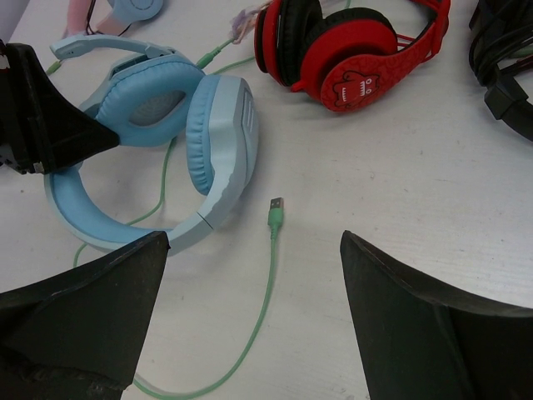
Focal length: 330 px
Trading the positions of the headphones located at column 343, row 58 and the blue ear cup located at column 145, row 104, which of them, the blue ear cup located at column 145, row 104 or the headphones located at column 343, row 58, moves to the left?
The headphones.
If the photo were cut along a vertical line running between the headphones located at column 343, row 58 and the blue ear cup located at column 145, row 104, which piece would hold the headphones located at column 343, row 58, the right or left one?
Right.
